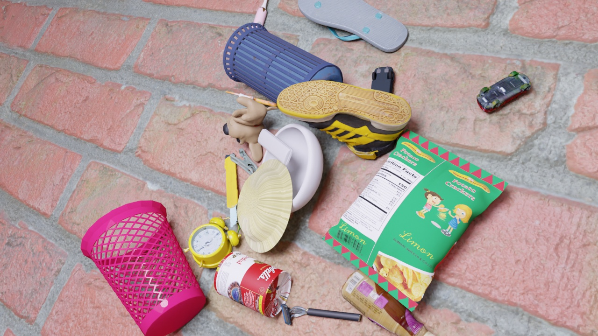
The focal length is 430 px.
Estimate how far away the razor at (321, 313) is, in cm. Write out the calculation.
Edge pixels: (281, 309), (361, 320)
True span across the line of sight: about 14.1 cm
Apparent span = sqrt((361 - 281)^2 + (320 - 309)^2) = 81 px
Distance from the camera = focal length * true span / apparent span = 430 * 14.1 / 81 = 74.9 cm
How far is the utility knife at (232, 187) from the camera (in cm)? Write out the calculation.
Edge pixels: (229, 155), (232, 229)
True span across the line of sight: about 15.9 cm
Apparent span = sqrt((232 - 229)^2 + (229 - 155)^2) = 74 px
Distance from the camera = focal length * true span / apparent span = 430 * 15.9 / 74 = 92.4 cm
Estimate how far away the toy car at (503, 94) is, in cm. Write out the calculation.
Edge pixels: (478, 104), (528, 77)
True span across the line of sight: about 10.0 cm
Apparent span = sqrt((528 - 478)^2 + (104 - 77)^2) = 57 px
Distance from the camera = focal length * true span / apparent span = 430 * 10.0 / 57 = 75.4 cm
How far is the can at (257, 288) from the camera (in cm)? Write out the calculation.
Edge pixels: (217, 267), (287, 300)
True span across the line of sight: about 14.4 cm
Apparent span = sqrt((287 - 217)^2 + (300 - 267)^2) = 77 px
Distance from the camera = focal length * true span / apparent span = 430 * 14.4 / 77 = 80.4 cm
